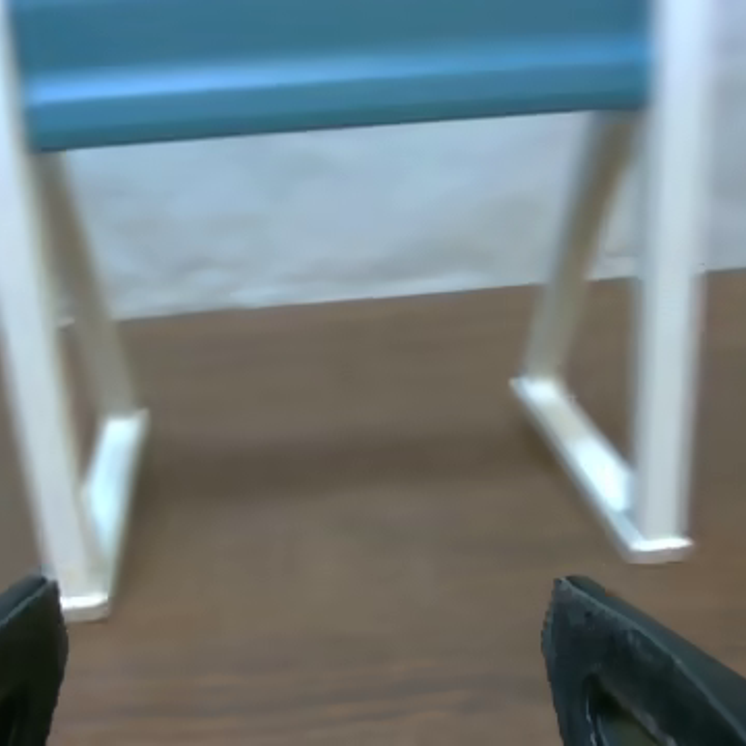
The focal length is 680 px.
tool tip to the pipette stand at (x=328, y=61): 9 in
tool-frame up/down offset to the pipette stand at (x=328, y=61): 2 in up
